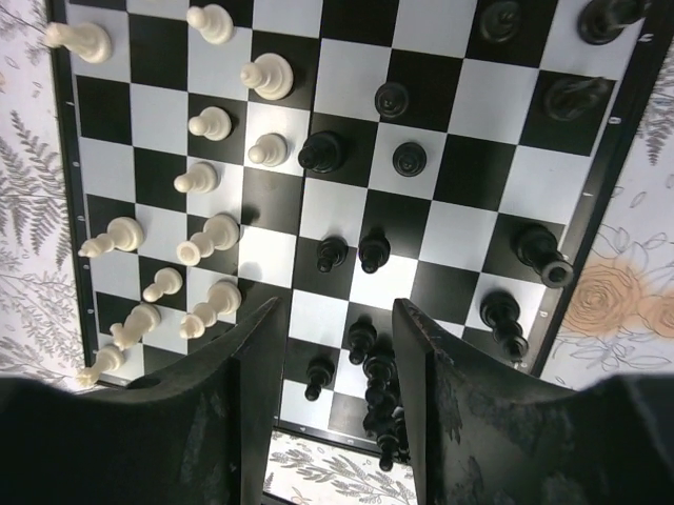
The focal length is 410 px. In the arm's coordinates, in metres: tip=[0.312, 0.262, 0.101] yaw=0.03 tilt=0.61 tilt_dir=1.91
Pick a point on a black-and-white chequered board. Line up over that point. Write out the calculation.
Black-and-white chequered board: at (507, 167)
Spot straight below the gripper: (359, 268)
Error right in the image ≈ 0.065 m
Error up in the image ≈ 0.045 m
Image right, in the arm's axes = (cos(yaw), sin(yaw)) = (cos(0.03), sin(0.03)) = (1.000, 0.030)
Image up, in the arm's axes = (-sin(yaw), cos(yaw)) = (-0.030, 1.000)
Move = error right * image right + error up * image up = 0.065 * (1.000, 0.030) + 0.045 * (-0.030, 1.000) = (0.064, 0.047) m
Goal = tip + move = (0.312, 0.262) + (0.064, 0.047) = (0.376, 0.309) m
Distance to move = sqrt(0.064^2 + 0.047^2) = 0.079 m
Lined up before moving (within 0.02 m)? 0.079 >= 0.02, so no
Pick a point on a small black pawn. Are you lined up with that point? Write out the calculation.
Small black pawn: at (499, 309)
Spot straight below the gripper: (359, 268)
Error right in the image ≈ 0.067 m
Error up in the image ≈ -0.022 m
Image right, in the arm's axes = (cos(yaw), sin(yaw)) = (cos(0.03), sin(0.03)) = (1.000, 0.030)
Image up, in the arm's axes = (-sin(yaw), cos(yaw)) = (-0.030, 1.000)
Move = error right * image right + error up * image up = 0.067 * (1.000, 0.030) + (-0.022) * (-0.030, 1.000) = (0.068, -0.020) m
Goal = tip + move = (0.312, 0.262) + (0.068, -0.020) = (0.380, 0.242) m
Distance to move = sqrt(0.068^2 + (-0.020)^2) = 0.071 m
Lined up (within 0.02 m)? 0.071 >= 0.02, so no
